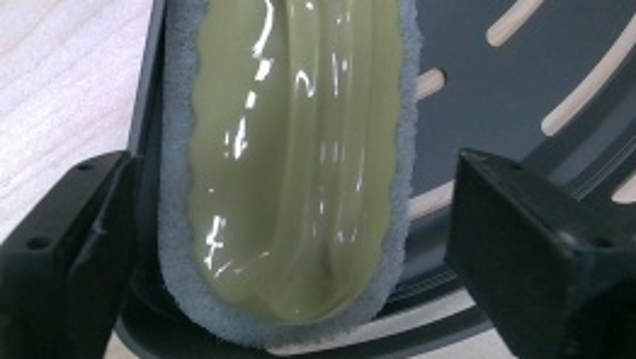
Query: which is deeper the surface at (387, 78) or the surface at (542, 331)
Result: The surface at (387, 78).
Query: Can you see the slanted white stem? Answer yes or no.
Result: No.
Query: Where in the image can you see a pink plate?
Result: I can't answer that: there isn't a pink plate in the photo.
Query: Distance of the surface at (477, 328) from the lens?
Result: About 17 cm.
Query: Give the pixel coordinates of a scrubbing sponge.
Result: (287, 110)
